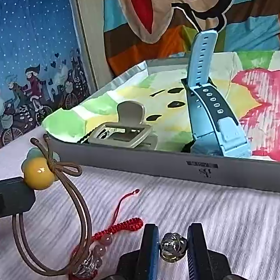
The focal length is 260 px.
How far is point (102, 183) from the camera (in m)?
0.222
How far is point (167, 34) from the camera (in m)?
1.173
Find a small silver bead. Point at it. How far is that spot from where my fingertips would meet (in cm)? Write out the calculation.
Where the fingertips would meet: at (170, 237), depth ~ 12.9 cm
Small silver bead: at (174, 245), depth ~ 11.1 cm
Ahead = object depth - fingertip depth = 11.1 - 12.9 = -1.8 cm
Right of the fingertips ~ 0.1 cm
Down from the fingertips ~ -0.1 cm
Distance = sqrt(ahead**2 + right**2 + down**2) = sqrt((-1.8)**2 + 0.1**2 + (-0.1)**2) = 1.8 cm
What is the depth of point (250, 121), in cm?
26.5
